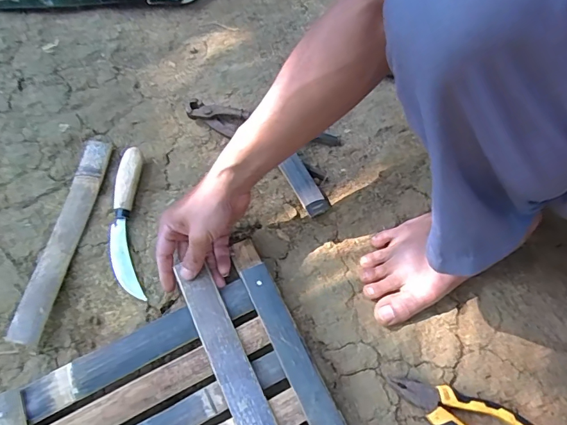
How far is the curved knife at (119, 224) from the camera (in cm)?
54.5
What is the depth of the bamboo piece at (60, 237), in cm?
54.1
